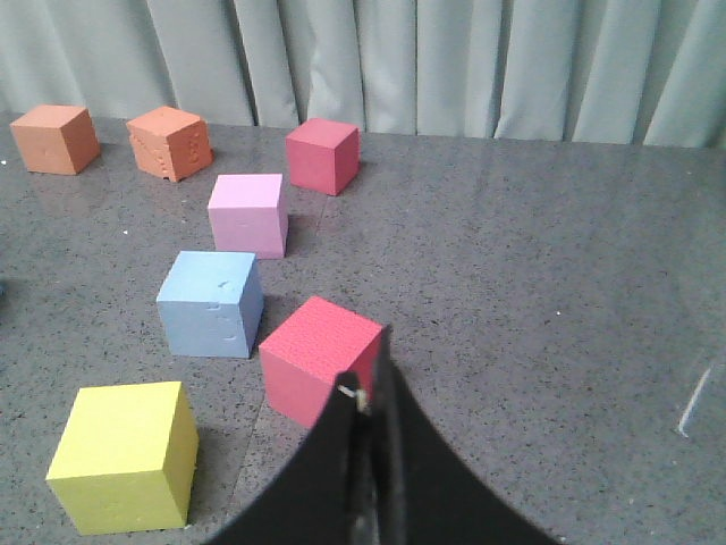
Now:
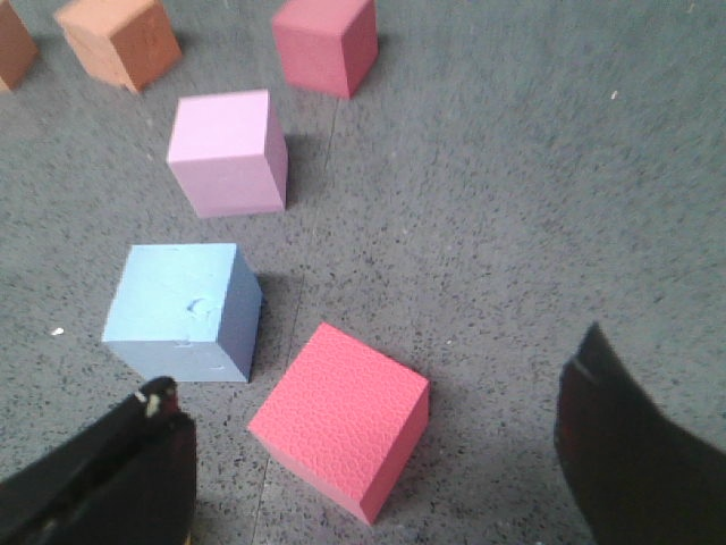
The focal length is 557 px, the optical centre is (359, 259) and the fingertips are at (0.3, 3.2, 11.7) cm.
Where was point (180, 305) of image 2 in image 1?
[213, 284]
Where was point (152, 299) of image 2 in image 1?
[193, 279]
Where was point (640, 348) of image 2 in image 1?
[532, 348]
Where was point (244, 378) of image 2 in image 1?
[247, 353]
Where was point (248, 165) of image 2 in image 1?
[264, 216]
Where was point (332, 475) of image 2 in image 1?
[316, 371]
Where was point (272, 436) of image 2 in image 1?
[275, 351]
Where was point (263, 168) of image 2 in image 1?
[274, 219]
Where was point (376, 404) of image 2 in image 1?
[347, 337]
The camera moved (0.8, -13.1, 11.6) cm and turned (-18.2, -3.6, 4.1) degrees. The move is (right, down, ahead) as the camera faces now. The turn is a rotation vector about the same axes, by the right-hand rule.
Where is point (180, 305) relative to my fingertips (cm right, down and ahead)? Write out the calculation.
Match in image 1: (213, 284)
Lens distortion: small
Corrected for the turn = (213, 284) rotated by (18.2, 3.6, -4.1) degrees = (242, 114)
Shift in y = 114 - 305 = -191 px
Pixels from centre = 114 - 259 = -145 px
Depth = (focal length × move down - pixels from centre × move ahead) / shift = (557 × (-13.1) - (-145) × 11.6) / (-191) = (-7296.7 - (-1682)) / (-191) = -5614.7 / (-191) = 29.4 cm
Right of the camera = (x - centre x) × depth / focal length = (180 - 359) × 29.4 / 557 = -9.4 cm
Down from the camera = (y - centre y) × depth / focal length = (305 - 259) × 29.4 / 557 = 2.4 cm
From the fingertips = (right, down, depth) - fingertips = (-9.4, 2.4, 29.4) - (0.3, 3.2, 11.7) = (-9.7, -0.8, 17.7) cm
Would the fingertips close on that exact spot? no
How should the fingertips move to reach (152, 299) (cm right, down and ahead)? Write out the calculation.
Match in image 1: (193, 279)
Lens distortion: small
Corrected for the turn = (193, 279) rotated by (18.2, 3.6, -4.1) degrees = (221, 110)
Shift in y = 110 - 299 = -189 px
Pixels from centre = 110 - 259 = -149 px
Depth = (focal length × move down - pixels from centre × move ahead) / shift = (557 × (-13.1) - (-149) × 11.6) / (-189) = (-7296.7 - (-1728.4)) / (-189) = -5568.3 / (-189) = 29.5 cm
Right of the camera = (x - centre x) × depth / focal length = (152 - 359) × 29.5 / 557 = -11.0 cm
Down from the camera = (y - centre y) × depth / focal length = (299 - 259) × 29.5 / 557 = 2.1 cm
From the fingertips = (right, down, depth) - fingertips = (-11.0, 2.1, 29.5) - (0.3, 3.2, 11.7) = (-11.3, -1.1, 17.8) cm
Would the fingertips close on that exact spot? no
